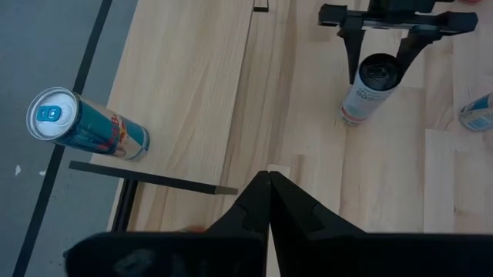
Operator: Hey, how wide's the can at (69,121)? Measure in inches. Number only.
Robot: 1.9
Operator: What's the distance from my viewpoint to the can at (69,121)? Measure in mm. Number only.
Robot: 224
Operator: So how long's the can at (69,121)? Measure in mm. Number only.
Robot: 136
